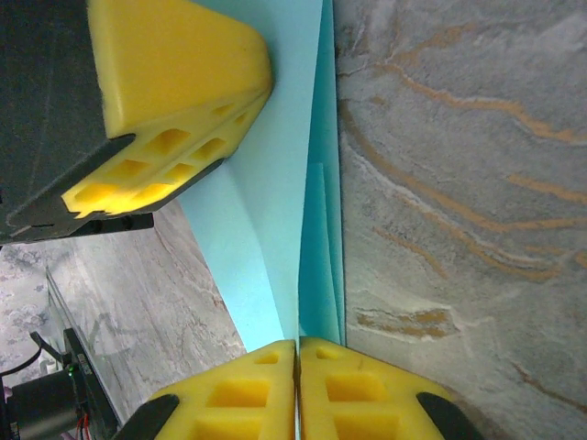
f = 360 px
[request] Estimate the distance between the camera and the point at <424, 380>. (Unit: cm) Round it. Spell it out.
[reply] Seven centimetres
[request] Length of the straight line joining the point at <199, 110> and the point at <465, 293>? (Unit: cm) Round it. Spell it out.
[reply] Seven centimetres
[request] depth from camera for the point at <467, 158>
(Unit: cm) Round it. Spell it out.
[reply] Six centimetres
[request] Tell me the distance between the camera and the point at <199, 110>. (Unit: cm) Round it. Spell it out.
[reply] Eight centimetres
[request] Is the point at <186, 184> less than 30 centimetres from the camera?
[reply] Yes
[request] Range to the point at <465, 293>? (Unit: cm) Round it. Spell it out.
[reply] Six centimetres
[request] Any idea how far the point at <497, 320> is from the point at <186, 184>? (Unit: cm) Round it. Spell it out.
[reply] Ten centimetres
